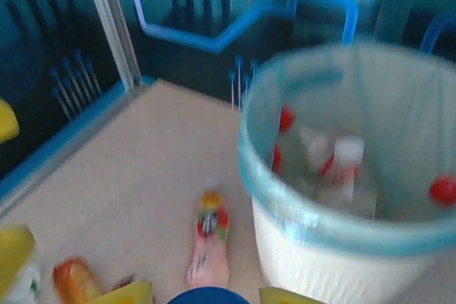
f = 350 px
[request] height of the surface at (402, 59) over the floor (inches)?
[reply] 11.7 inches
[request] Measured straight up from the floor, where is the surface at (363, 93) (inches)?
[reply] 9.9 inches
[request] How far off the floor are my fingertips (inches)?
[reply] 18.1 inches
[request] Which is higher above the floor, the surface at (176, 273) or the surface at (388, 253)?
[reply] the surface at (388, 253)
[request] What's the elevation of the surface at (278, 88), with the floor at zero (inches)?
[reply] 11.2 inches
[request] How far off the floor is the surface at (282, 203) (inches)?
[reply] 11.2 inches
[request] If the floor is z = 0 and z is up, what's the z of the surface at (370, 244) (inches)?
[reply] 11.0 inches
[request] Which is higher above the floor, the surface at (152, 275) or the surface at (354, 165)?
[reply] the surface at (354, 165)
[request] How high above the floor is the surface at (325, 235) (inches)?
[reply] 10.8 inches
